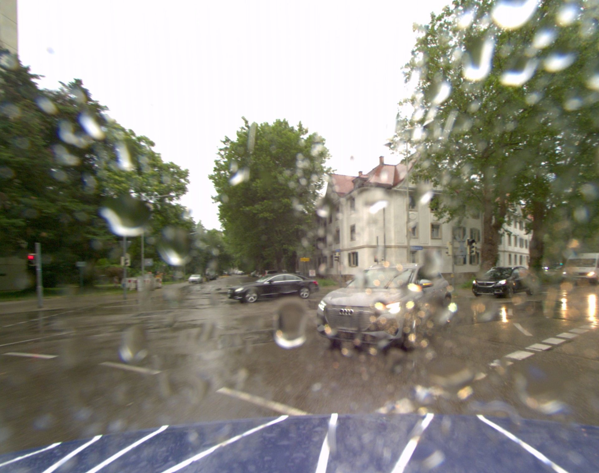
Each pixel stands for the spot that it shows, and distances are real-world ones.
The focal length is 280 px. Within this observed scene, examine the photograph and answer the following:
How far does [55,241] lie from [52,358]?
2122 centimetres

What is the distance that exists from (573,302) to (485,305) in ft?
45.3

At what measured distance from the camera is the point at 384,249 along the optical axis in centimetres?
2880

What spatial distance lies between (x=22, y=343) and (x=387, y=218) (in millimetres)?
27242

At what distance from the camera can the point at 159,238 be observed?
1192 inches

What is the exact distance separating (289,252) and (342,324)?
1211 inches

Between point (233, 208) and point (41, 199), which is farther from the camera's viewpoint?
point (233, 208)

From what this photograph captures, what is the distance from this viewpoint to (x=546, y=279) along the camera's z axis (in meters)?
20.5

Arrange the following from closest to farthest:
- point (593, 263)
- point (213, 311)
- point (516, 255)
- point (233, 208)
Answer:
1. point (213, 311)
2. point (593, 263)
3. point (233, 208)
4. point (516, 255)

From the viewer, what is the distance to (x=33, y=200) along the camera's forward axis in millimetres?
20813

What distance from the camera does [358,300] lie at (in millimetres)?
5128

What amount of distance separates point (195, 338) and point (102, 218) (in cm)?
2417

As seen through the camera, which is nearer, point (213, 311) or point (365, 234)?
point (213, 311)

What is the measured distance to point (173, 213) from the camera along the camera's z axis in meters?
31.4

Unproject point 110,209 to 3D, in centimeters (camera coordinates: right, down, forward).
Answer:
(-1552, -209, 2666)

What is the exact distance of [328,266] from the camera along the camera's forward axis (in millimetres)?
38946

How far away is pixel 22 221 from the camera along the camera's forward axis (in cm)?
1952

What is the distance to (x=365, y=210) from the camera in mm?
29101

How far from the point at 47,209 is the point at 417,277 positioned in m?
23.7

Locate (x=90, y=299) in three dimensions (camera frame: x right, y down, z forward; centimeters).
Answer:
(-1377, 438, 2065)

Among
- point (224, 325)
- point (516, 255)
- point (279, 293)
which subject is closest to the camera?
point (224, 325)

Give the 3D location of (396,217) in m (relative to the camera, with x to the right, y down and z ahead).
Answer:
(10.42, -1.96, 29.18)

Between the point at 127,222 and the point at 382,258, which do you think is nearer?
the point at 382,258
